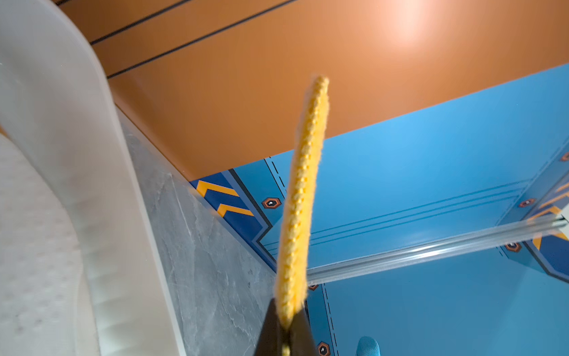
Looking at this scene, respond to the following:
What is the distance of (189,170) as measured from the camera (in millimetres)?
429

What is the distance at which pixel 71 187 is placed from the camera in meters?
0.203

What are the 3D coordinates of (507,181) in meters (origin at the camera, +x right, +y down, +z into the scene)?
(0.556, 0.008, 0.558)

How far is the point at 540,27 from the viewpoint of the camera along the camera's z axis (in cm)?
29.8

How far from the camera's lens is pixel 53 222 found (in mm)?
167

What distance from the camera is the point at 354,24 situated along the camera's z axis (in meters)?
0.276

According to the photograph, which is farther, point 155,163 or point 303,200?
point 155,163

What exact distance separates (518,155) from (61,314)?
0.760 metres

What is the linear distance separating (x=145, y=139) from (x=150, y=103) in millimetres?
52

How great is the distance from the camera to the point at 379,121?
38.4 centimetres

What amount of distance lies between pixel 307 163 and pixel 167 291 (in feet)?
0.681

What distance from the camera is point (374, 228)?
66.9 centimetres

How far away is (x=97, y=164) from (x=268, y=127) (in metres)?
0.229

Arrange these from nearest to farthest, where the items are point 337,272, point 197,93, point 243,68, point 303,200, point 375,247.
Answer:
1. point 303,200
2. point 243,68
3. point 197,93
4. point 375,247
5. point 337,272

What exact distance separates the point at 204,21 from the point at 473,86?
1.307 feet

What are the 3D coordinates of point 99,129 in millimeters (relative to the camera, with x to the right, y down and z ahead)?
(-161, -39, 201)

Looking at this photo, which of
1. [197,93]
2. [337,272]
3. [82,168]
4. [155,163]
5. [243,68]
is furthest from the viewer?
[337,272]

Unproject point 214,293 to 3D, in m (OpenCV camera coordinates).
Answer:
(-0.126, 0.193, 0.405)

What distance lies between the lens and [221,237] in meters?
0.483

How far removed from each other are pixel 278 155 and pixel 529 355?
82.4 centimetres

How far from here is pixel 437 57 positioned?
0.315 metres

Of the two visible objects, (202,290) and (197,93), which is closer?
(197,93)

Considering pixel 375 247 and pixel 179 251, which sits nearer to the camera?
pixel 179 251
